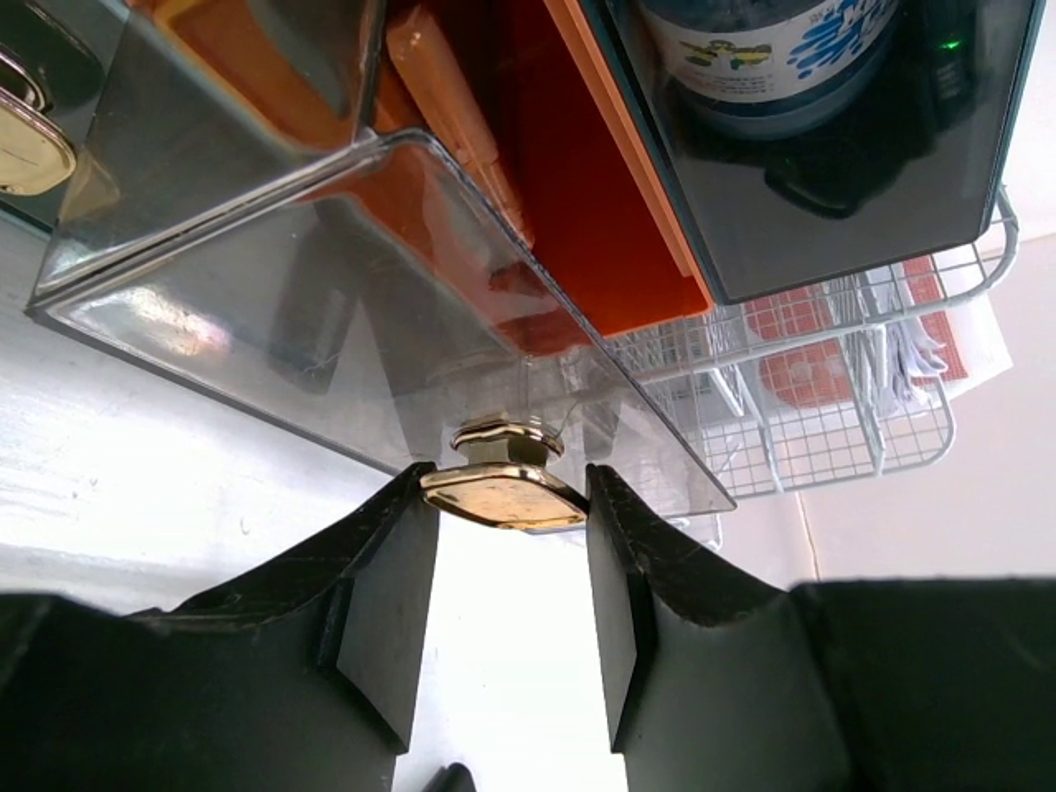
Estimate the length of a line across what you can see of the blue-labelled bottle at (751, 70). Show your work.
Real size ≈ 4.8 cm
Endpoints: (665, 70), (876, 70)
Size in the image = 876 - 665 = 211 px
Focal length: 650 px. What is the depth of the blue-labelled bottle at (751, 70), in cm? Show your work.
Distance from the camera = focal length × real size / size in the image = 650 × 4.8 / 211 = 14.8 cm
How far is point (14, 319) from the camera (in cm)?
16.4
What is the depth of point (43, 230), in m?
0.171
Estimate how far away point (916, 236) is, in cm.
19.2
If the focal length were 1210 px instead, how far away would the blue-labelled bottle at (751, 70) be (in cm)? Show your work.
Distance from the camera = focal length × real size / size in the image = 1210 × 4.8 / 211 = 27.5 cm
